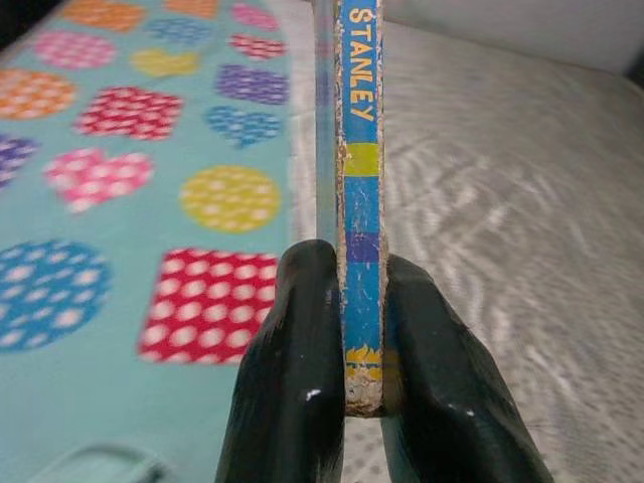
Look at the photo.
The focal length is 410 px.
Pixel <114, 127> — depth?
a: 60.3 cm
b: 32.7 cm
a
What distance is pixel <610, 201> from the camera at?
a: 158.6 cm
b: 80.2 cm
b
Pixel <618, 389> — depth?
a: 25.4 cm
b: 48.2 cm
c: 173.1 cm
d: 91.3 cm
b
